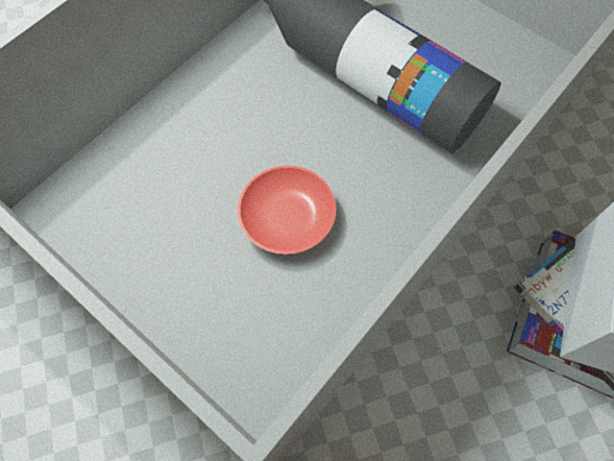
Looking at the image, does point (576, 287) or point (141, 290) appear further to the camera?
point (141, 290)

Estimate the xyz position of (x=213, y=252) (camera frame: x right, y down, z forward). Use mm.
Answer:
(-98, 23, 567)

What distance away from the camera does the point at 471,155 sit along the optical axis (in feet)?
2.01

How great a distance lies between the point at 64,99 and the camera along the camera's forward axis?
556mm

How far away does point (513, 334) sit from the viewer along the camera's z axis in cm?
53.1

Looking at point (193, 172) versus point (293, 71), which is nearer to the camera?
point (193, 172)

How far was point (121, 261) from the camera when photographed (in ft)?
1.85

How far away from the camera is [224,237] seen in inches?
22.61

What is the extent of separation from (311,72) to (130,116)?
221mm

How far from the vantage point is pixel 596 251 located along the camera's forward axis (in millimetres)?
459

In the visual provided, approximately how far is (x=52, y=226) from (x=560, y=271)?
20.19 inches

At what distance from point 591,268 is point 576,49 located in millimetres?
336

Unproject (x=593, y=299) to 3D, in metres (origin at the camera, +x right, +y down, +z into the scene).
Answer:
(0.229, 0.055, 0.437)

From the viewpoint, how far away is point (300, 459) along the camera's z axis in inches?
19.21

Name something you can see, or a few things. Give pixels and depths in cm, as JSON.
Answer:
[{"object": "bottle", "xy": [381, 57], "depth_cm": 57.0}, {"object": "bowl", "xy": [286, 209], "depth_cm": 58.3}]

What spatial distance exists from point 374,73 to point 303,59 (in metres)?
0.13

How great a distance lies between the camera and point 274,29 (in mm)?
691
